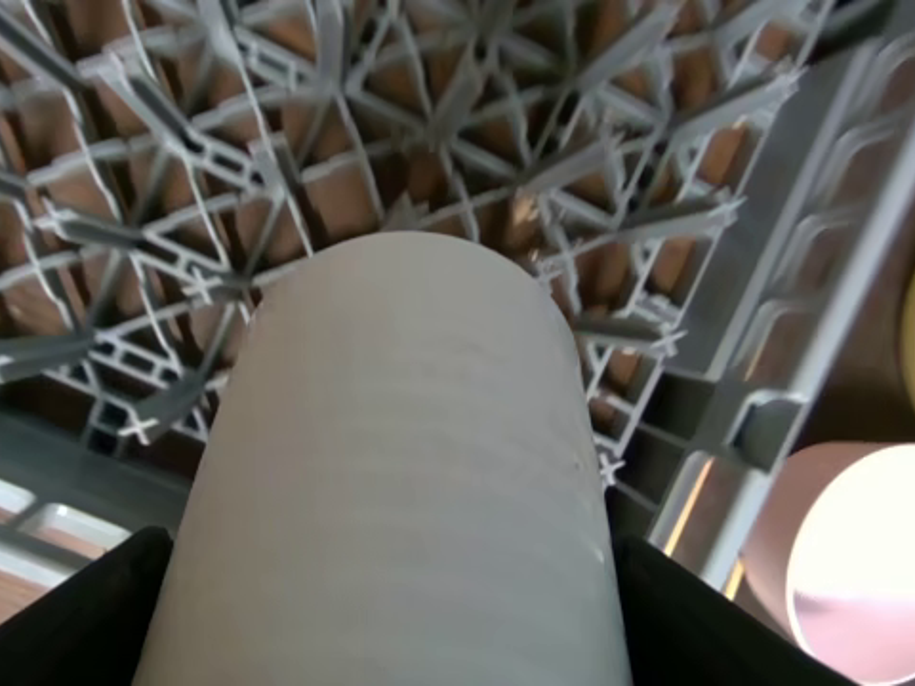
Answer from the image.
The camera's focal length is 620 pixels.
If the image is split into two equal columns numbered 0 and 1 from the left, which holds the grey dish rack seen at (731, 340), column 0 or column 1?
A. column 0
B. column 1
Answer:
B
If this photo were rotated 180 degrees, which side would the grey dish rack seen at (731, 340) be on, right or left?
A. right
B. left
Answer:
B
